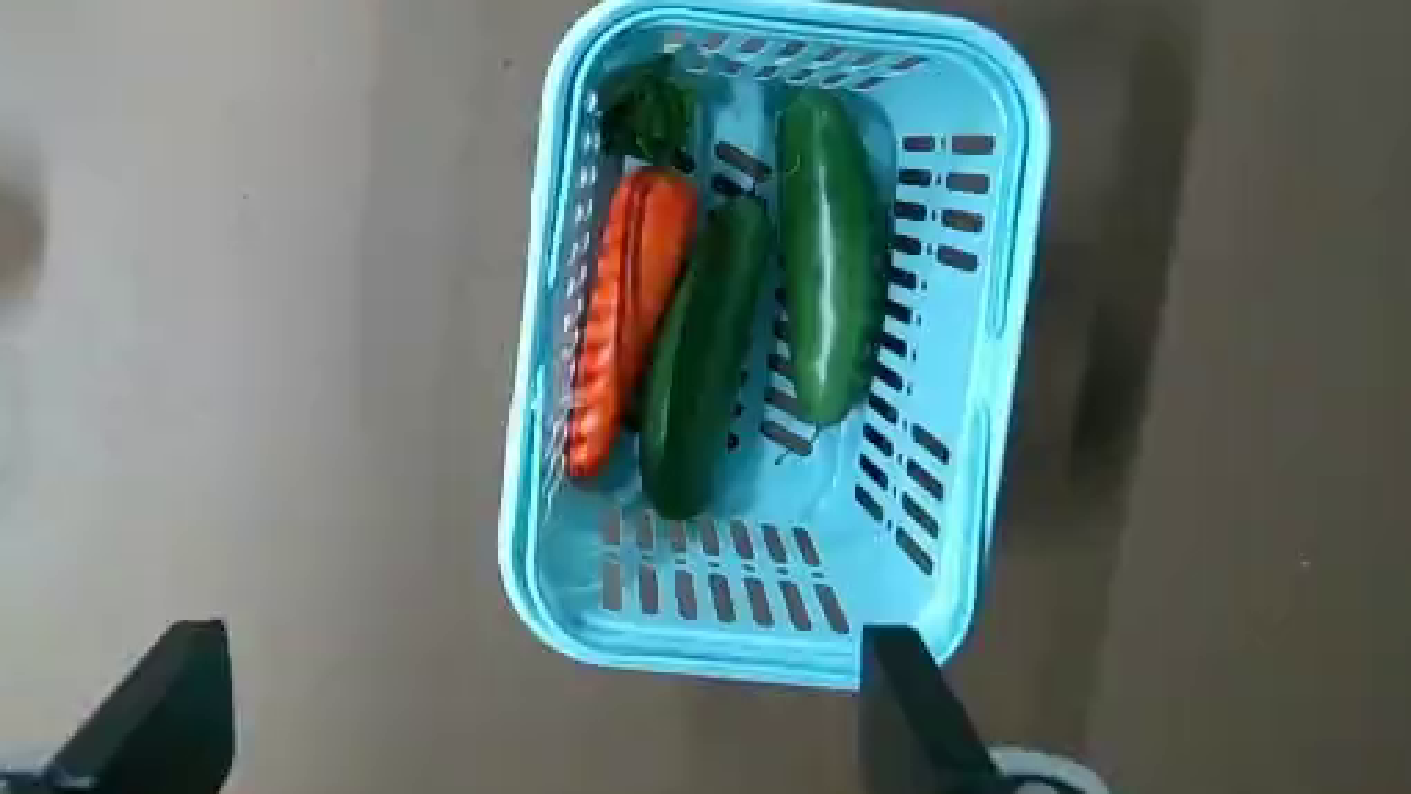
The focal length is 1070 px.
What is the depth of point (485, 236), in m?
0.571
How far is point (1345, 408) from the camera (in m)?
0.591
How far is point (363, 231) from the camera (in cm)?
57.0
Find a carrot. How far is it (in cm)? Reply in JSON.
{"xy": [648, 228], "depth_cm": 52.8}
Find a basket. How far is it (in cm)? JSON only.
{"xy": [845, 529], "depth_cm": 55.2}
